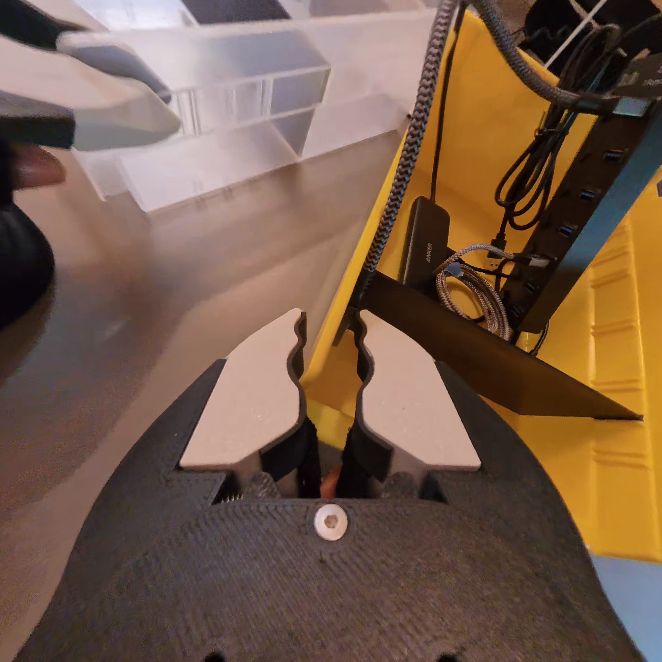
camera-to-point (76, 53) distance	10.2 cm
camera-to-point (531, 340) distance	23.7 cm
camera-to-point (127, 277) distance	17.5 cm
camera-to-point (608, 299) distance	20.6 cm
